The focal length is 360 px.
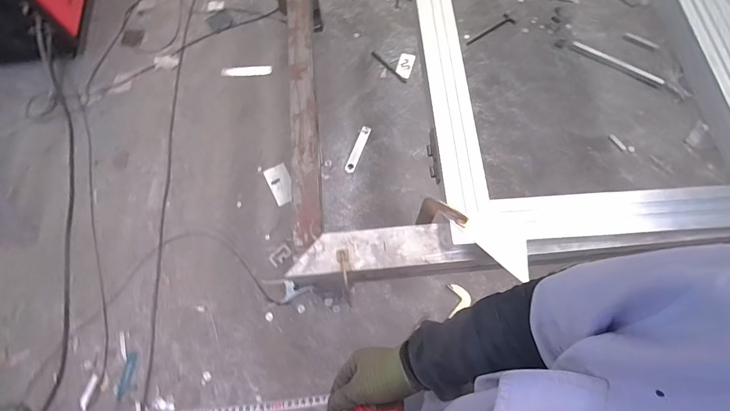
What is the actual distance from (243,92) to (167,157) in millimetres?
493

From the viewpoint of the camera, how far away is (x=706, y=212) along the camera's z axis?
898 millimetres

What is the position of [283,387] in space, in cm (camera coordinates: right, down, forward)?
(-30.5, 68.1, 133.5)

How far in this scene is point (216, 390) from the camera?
1.348 metres

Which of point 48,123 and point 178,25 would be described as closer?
point 48,123

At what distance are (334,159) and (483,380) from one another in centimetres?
133.0

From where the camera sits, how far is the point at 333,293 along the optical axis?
4.648 feet

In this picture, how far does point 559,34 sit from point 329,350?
1.923 m

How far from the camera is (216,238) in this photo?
153.4 cm

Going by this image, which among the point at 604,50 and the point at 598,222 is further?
the point at 604,50

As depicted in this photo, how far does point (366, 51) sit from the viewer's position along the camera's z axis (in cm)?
191.4

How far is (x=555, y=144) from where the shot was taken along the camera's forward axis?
65.47 inches

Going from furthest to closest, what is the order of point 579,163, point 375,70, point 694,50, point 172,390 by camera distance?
1. point 375,70
2. point 579,163
3. point 172,390
4. point 694,50

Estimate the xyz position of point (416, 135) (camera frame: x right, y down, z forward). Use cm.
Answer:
(23.8, -32.7, 166.1)

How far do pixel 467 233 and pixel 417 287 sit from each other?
0.678 m

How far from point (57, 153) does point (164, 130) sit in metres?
0.526

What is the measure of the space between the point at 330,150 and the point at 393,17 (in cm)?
89.1

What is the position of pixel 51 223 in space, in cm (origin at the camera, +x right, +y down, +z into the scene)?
(-140.8, 8.1, 160.2)

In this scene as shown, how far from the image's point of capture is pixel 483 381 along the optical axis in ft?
1.351

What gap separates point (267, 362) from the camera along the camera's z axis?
4.496ft

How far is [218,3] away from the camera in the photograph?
6.753 ft

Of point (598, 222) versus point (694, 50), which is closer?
point (598, 222)

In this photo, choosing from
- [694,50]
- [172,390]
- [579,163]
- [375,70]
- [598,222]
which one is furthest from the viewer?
[375,70]
